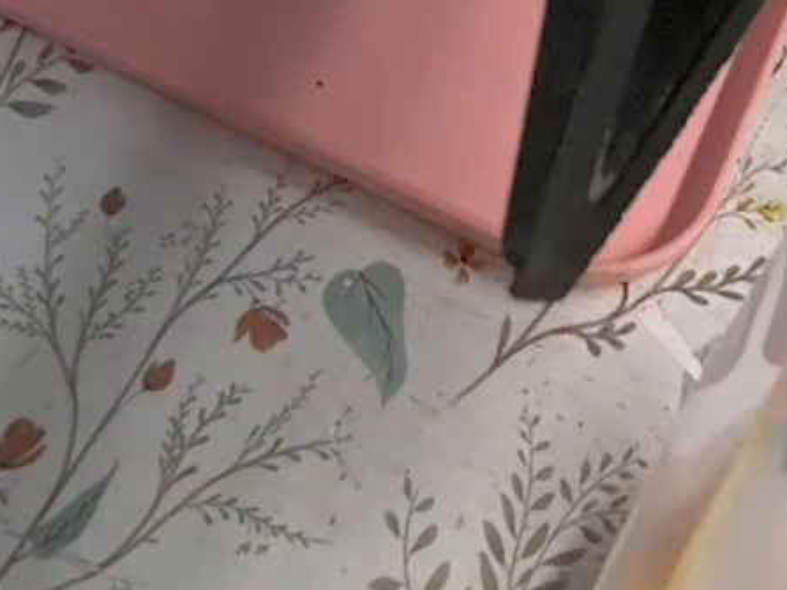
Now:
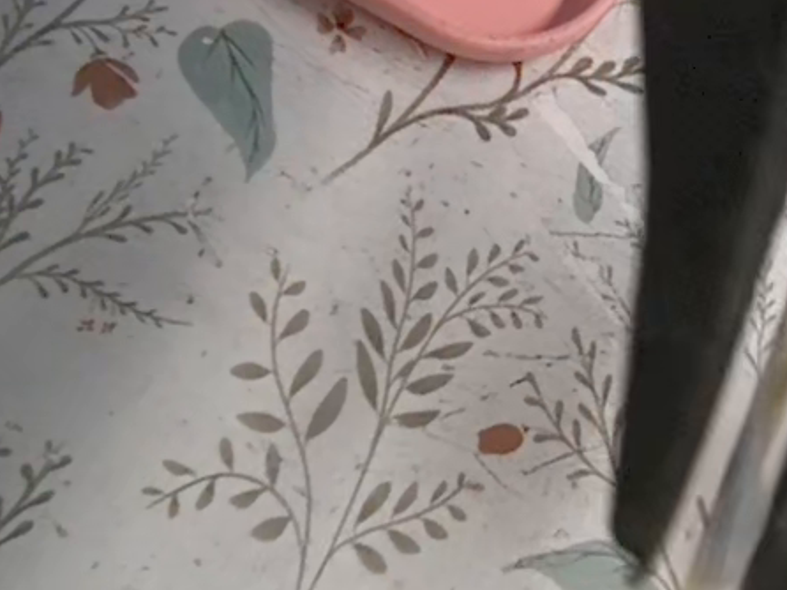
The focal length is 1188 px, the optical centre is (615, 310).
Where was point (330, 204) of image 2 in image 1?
[456, 424]
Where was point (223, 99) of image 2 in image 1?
[361, 335]
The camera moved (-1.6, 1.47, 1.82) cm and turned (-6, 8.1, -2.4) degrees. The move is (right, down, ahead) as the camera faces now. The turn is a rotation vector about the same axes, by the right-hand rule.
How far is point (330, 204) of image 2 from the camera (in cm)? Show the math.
In image 1: (456, 424)
Lens distortion: small, but non-square pixels can throw off triangulation
Depth by eye ≈ 24.6 cm
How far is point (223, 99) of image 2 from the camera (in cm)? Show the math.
In image 1: (361, 335)
Lens distortion: small, but non-square pixels can throw off triangulation
Depth by eye ≈ 24.6 cm
